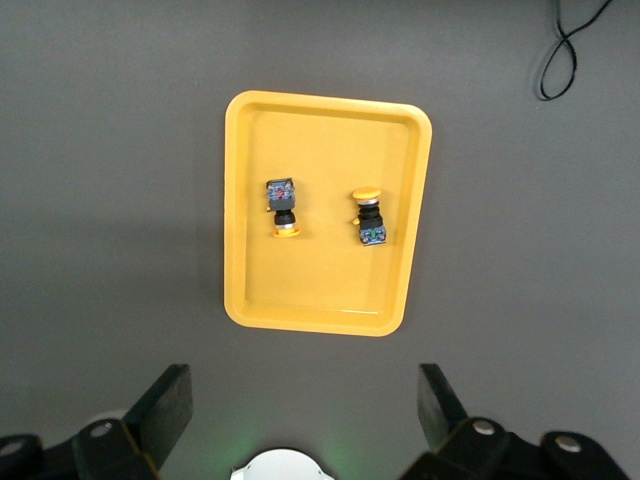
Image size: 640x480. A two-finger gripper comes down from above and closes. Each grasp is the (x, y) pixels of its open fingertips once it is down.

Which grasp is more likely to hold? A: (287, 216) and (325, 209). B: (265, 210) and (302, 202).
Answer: B

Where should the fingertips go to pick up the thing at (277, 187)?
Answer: [[262, 207], [303, 203]]

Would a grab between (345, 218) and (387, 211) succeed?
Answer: Yes

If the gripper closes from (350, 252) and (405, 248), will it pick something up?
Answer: No

